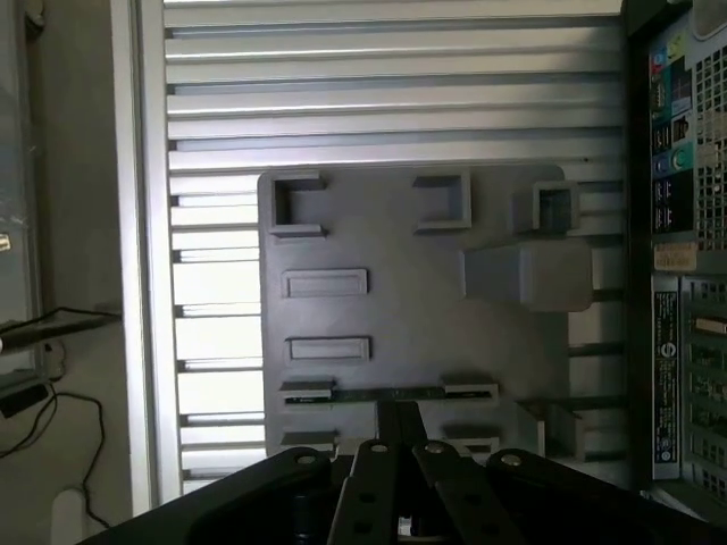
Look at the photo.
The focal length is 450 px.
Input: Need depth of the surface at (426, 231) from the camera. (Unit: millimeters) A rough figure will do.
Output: 292
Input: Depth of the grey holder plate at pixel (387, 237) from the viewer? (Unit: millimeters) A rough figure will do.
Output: 313
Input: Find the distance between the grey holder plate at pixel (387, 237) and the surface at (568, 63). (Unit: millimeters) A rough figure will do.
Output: 182
